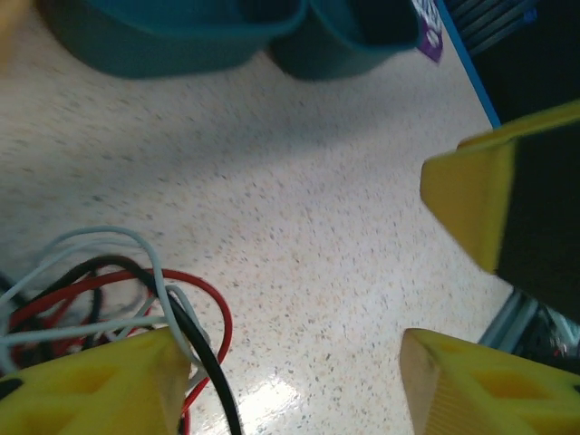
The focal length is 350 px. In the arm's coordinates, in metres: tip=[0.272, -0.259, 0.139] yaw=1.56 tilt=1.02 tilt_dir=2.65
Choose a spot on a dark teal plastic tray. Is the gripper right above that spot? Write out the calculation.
Dark teal plastic tray: at (125, 38)
Going straight down, the gripper lands at: (154, 351)
Error right in the image: about -0.052 m
Error up in the image: about 0.144 m
Image right, in the arm's axes = (cos(yaw), sin(yaw)) = (cos(1.56), sin(1.56)) = (0.011, 1.000)
Image up, in the arm's axes = (-sin(yaw), cos(yaw)) = (-1.000, 0.011)
Move = error right * image right + error up * image up = -0.052 * (0.011, 1.000) + 0.144 * (-1.000, 0.011) = (-0.145, -0.050) m
Target = tip + move = (0.272, -0.259) + (-0.145, -0.050) = (0.127, -0.309) m
Distance to move = sqrt((-0.145)^2 + (-0.050)^2) = 0.153 m
Lined up (within 0.02 m)? 0.153 >= 0.02, so no
